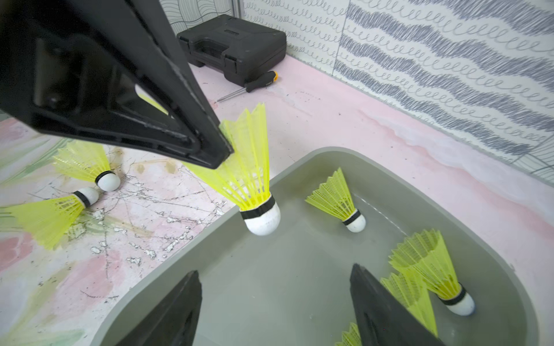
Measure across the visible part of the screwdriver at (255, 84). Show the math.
Real span ≈ 14.2 cm
Opposite edges: (224, 100), (277, 74)
Span in pixels = √((277 - 224)² + (100 - 74)²) = 59 px
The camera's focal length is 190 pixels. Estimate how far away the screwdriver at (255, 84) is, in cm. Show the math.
Distance = focal length × real span / span in pixels = 190 × 14.2 / 59 = 45.7 cm
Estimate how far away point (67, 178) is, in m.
0.319
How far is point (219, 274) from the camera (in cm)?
23.5
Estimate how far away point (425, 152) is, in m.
0.360
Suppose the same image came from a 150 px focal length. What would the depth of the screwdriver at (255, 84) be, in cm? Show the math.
Distance = focal length × real span / span in pixels = 150 × 14.2 / 59 = 36.1 cm
